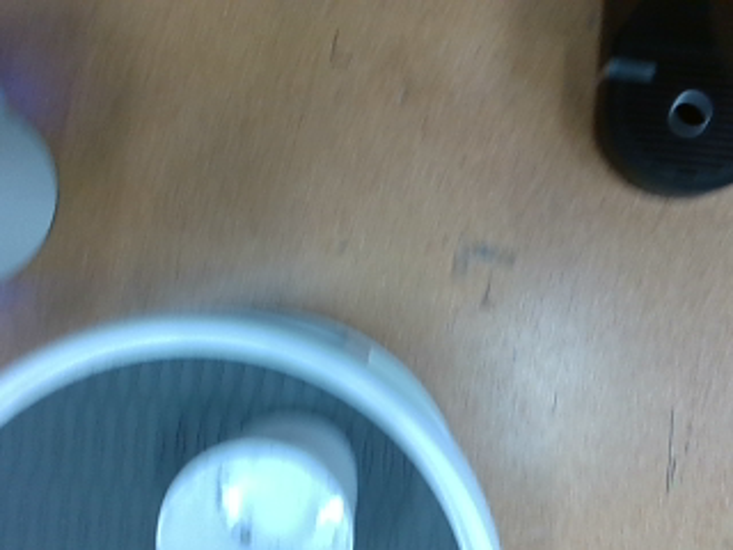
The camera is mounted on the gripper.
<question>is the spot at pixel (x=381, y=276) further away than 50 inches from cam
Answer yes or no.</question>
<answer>No.</answer>
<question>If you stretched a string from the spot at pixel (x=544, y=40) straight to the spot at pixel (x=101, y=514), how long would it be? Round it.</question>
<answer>17 inches.</answer>
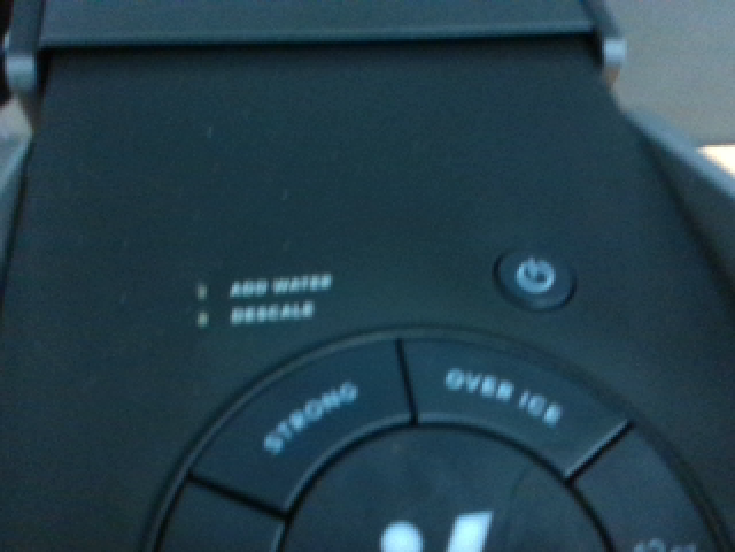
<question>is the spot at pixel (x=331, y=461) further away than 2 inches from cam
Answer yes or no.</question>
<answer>Yes.</answer>
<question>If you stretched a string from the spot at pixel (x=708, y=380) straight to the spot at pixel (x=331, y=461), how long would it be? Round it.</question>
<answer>2 inches.</answer>
